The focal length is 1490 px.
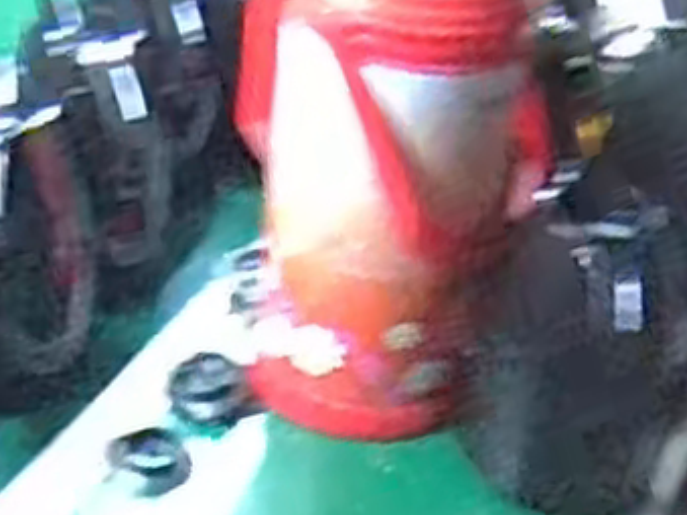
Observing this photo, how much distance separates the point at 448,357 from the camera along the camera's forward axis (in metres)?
0.98

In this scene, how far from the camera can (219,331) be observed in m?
1.09

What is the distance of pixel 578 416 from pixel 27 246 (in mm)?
378

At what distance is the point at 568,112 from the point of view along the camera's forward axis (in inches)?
46.07

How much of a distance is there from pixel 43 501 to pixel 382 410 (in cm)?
22.8

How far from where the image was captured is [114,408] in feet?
3.34

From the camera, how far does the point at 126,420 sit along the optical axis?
1.01m

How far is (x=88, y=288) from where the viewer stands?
1022 millimetres

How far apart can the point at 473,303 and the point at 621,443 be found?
13.1 cm

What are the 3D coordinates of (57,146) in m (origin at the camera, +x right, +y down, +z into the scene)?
(-0.189, -0.073, 0.995)

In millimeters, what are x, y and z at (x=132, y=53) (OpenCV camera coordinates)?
(-145, -140, 1037)

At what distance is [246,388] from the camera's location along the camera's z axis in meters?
1.02

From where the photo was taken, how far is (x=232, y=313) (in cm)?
112.1

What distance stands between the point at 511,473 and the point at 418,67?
0.917 feet

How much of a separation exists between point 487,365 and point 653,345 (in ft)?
0.38

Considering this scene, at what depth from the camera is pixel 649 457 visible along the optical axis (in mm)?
969

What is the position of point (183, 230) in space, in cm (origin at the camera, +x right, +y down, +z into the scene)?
(-13.0, -2.2, 121.8)

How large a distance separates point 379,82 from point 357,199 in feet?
0.34
